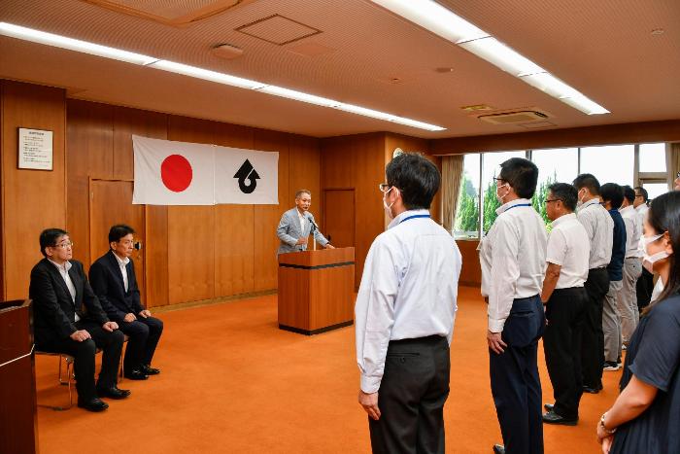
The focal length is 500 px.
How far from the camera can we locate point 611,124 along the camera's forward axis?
8664mm

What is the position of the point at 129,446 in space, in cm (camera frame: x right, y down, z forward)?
(-138, 144, 327)

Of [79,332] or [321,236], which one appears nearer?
[79,332]

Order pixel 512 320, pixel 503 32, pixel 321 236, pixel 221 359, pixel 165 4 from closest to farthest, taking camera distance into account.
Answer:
pixel 512 320 < pixel 165 4 < pixel 503 32 < pixel 221 359 < pixel 321 236

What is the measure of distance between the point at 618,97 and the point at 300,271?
15.5ft

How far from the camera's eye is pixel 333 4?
3490 mm

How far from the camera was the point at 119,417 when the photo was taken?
3740 millimetres

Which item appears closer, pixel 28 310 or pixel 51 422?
pixel 28 310

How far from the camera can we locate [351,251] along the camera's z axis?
268 inches

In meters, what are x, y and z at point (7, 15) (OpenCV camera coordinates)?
(-2.49, -1.58, 3.73)

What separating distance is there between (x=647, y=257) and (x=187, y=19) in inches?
135

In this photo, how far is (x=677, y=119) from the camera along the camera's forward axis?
8.10m

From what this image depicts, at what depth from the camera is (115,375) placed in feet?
13.8

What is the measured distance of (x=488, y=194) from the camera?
10.5 m

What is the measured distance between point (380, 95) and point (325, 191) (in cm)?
436

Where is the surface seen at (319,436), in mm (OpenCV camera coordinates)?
(-143, 1436, 3408)

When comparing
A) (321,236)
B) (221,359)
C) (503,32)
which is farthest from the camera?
(321,236)

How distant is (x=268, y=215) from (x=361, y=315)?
7.62 meters

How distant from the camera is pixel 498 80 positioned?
5.61 metres

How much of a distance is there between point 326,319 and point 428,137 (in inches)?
216

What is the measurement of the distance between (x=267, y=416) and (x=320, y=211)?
706 centimetres

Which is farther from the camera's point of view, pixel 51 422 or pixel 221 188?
pixel 221 188

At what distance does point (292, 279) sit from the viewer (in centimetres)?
636
